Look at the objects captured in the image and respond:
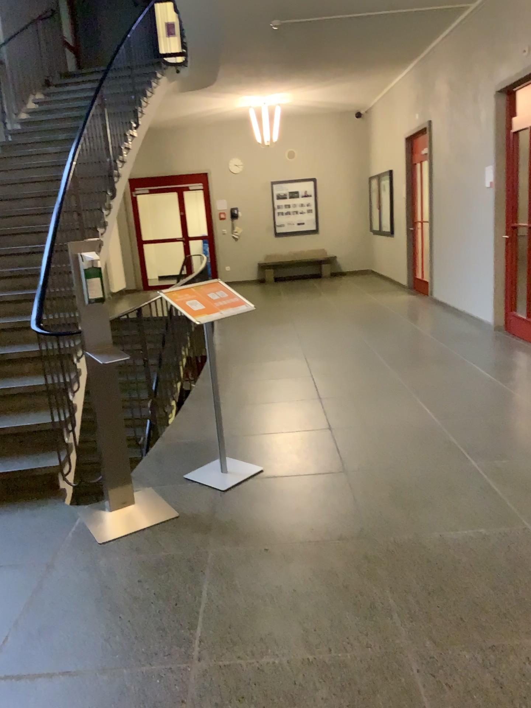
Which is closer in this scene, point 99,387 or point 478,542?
point 478,542

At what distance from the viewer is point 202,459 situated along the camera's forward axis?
11.6ft

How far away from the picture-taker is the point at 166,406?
407cm

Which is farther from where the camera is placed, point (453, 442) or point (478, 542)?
point (453, 442)

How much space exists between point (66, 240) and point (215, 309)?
144cm

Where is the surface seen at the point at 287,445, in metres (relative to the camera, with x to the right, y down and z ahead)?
(0.14, 0.61, 3.65)

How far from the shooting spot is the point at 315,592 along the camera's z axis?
220cm

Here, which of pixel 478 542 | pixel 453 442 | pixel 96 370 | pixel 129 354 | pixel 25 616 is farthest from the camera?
pixel 129 354

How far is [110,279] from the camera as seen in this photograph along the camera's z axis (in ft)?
8.98

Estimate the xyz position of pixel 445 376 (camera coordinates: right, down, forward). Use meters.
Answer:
(1.47, 0.24, 4.78)

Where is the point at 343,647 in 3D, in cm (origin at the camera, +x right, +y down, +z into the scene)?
(26, 98, 192)

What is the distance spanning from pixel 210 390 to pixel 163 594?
8.71 ft

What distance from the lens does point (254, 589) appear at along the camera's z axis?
7.37 feet

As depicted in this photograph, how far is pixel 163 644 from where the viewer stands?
1.99 m

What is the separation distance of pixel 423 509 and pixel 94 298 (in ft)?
6.01

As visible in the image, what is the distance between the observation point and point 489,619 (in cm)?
199

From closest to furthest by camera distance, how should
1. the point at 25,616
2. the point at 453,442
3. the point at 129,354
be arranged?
the point at 25,616 < the point at 453,442 < the point at 129,354

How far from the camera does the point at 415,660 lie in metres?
1.84

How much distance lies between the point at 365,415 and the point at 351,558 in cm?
177

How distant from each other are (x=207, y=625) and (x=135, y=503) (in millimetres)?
1051

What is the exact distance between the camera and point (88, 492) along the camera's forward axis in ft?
10.4

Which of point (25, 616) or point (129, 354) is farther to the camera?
point (129, 354)

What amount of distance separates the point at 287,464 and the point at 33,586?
1486 mm
